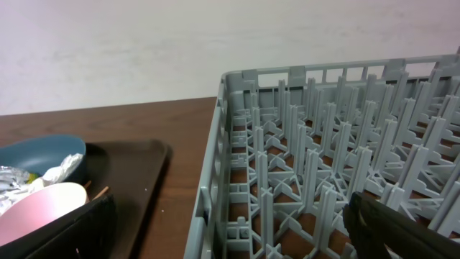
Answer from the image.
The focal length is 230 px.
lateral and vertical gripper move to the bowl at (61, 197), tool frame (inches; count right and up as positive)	(-7, -4)
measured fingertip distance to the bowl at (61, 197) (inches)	9
